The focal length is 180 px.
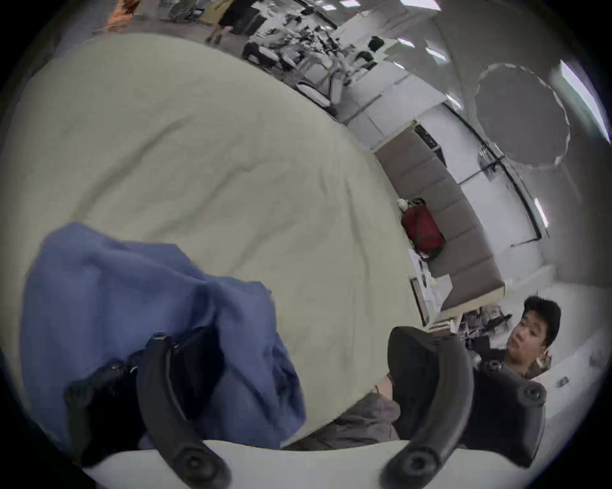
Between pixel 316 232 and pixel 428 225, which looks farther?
pixel 428 225

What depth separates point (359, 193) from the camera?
19.69 inches

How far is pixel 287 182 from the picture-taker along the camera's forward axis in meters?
0.28

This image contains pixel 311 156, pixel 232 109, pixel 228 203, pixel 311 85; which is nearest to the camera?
pixel 228 203

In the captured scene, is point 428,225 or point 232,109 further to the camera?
point 428,225

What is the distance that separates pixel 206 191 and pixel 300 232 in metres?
0.14

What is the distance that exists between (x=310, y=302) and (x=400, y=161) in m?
1.14

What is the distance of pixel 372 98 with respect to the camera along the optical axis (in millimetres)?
2412

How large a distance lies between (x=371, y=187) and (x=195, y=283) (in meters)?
0.66

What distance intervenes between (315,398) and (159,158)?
1.054 feet

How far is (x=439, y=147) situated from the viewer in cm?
288.0

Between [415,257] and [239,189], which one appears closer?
[239,189]

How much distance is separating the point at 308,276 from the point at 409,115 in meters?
2.96

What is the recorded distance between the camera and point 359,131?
8.560 ft

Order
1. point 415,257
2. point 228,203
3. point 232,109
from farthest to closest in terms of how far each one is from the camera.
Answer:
point 415,257
point 232,109
point 228,203

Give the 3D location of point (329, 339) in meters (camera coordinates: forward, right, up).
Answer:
(0.206, 0.029, -0.119)

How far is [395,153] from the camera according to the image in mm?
1004

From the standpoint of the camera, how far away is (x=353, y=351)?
22.4 centimetres

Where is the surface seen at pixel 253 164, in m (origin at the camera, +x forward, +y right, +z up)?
(0.248, -0.080, 0.121)

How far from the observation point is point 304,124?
48.6cm

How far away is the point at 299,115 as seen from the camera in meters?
0.51

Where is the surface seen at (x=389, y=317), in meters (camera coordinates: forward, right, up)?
(0.329, 0.170, -0.149)

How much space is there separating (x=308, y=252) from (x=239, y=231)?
0.330 ft
